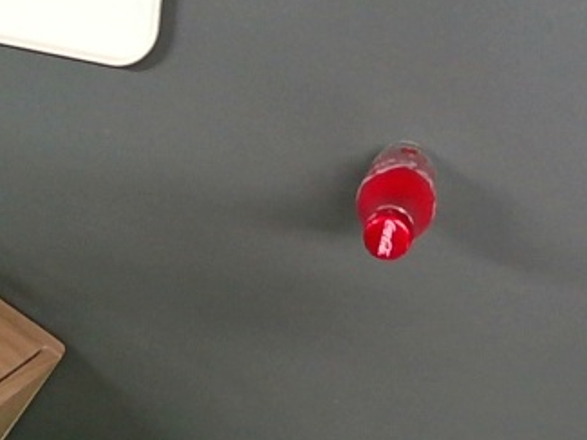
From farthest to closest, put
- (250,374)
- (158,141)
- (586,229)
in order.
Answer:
(250,374)
(158,141)
(586,229)

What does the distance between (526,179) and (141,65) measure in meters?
0.33

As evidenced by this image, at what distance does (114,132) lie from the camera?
0.61 m

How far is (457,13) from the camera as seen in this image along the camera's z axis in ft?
1.73

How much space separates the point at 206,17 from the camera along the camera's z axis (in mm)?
567

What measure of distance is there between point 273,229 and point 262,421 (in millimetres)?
185

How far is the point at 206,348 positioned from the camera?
64.5 cm

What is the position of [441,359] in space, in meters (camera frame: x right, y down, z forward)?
(0.131, 0.124, 0.605)

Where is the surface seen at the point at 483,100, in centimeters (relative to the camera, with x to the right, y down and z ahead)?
(15.1, -9.6, 54.0)

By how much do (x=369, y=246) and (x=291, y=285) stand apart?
229mm

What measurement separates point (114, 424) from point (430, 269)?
13.13 inches

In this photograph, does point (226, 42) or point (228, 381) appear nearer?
point (226, 42)

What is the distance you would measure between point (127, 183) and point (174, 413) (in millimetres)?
220

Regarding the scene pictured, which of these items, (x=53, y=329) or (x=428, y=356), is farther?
(x=53, y=329)

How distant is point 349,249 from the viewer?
23.41 inches

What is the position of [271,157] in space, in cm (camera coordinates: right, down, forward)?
(-1.6, -5.1, 58.7)

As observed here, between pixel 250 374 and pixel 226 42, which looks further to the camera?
pixel 250 374

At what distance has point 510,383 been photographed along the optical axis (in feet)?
1.97

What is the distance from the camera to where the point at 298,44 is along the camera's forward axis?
1.830 ft

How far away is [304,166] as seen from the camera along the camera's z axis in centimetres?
58.3

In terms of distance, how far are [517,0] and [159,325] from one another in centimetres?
41.2

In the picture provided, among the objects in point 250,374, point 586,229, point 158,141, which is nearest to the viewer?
point 586,229

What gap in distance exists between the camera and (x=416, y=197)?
43.1cm
